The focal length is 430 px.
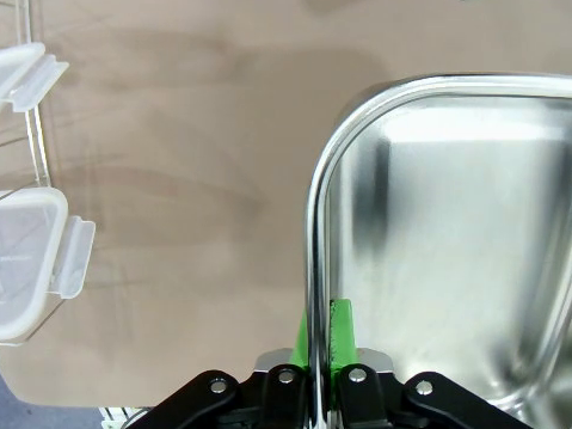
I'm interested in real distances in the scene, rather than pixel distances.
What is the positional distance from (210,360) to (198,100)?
24.6 cm

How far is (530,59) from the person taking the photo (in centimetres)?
32.5

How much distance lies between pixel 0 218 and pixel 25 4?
0.181m

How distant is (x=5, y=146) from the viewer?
0.330 m

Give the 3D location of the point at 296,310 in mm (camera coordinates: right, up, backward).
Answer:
(9, -88, -393)

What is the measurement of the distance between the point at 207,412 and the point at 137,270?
0.299m

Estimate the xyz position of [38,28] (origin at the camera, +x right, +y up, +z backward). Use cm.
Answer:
(-21.1, 15.5, -30.0)

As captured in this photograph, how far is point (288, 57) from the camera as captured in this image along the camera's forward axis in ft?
1.052

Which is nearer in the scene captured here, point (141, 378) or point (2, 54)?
point (2, 54)

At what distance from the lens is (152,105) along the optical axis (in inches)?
12.90

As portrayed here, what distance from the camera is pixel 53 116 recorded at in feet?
1.067

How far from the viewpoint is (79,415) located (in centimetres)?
148.2

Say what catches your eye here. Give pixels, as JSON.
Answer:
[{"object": "empty steel container", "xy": [491, 277]}]

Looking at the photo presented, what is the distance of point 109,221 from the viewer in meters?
0.357

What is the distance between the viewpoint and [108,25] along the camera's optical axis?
11.98 inches

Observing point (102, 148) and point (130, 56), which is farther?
point (102, 148)

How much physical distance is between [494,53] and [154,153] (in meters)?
0.300

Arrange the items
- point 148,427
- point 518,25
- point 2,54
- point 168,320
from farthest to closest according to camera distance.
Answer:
point 168,320 → point 518,25 → point 2,54 → point 148,427
